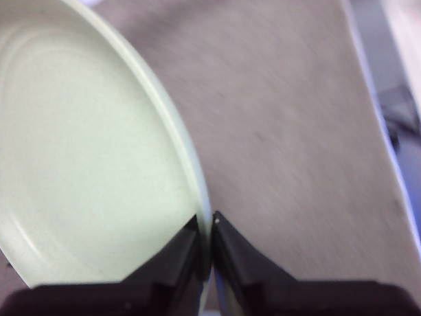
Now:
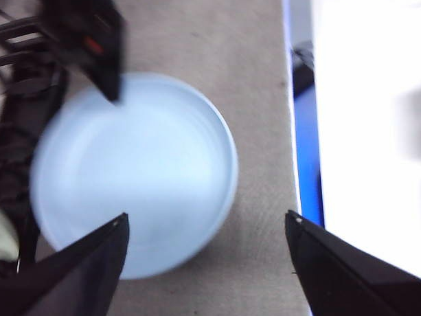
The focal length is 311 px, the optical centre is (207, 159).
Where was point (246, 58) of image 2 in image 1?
[333, 166]
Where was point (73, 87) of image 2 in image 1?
hidden
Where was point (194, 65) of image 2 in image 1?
[264, 177]
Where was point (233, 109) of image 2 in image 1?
[327, 239]
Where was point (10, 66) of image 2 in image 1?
hidden
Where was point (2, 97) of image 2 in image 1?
hidden
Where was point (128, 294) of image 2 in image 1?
out of view
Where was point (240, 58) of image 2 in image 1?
[325, 166]
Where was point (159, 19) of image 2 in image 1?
[217, 122]
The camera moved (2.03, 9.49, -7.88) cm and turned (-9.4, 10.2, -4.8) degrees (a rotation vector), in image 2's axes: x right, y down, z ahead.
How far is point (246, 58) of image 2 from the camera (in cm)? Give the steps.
Same point in image 1: (333, 166)
Lens distortion: small
Without the rotation = (333, 166) rotated by (9.4, -10.2, 4.8) degrees = (274, 123)
Disparity in y = 123 − 58 = 65 px
Pixels from centre = 123 − 159 = -36 px
Depth = (focal length × move down − pixels from centre × move ahead) ÷ disparity = (311 × 9.49 − (-36) × (-7.88)) ÷ 65 = (2951.39 − 283.68) ÷ 65 = 2667.71 ÷ 65 = 41.0 cm
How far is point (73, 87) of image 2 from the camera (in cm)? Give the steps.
Same point in image 1: hidden, so can't triangulate
Estimated depth ≈ 50.5 cm
